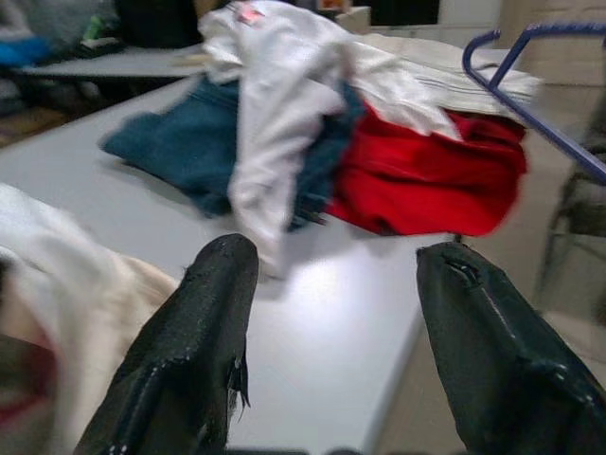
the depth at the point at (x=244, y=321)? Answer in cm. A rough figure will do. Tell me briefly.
The camera sees the point at (x=244, y=321) at a depth of 9 cm.

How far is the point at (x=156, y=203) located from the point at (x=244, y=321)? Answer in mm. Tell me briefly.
A string stretched from the point at (x=156, y=203) to the point at (x=244, y=321) would measure 354 mm.

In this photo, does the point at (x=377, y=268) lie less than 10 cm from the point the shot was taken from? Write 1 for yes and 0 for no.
0

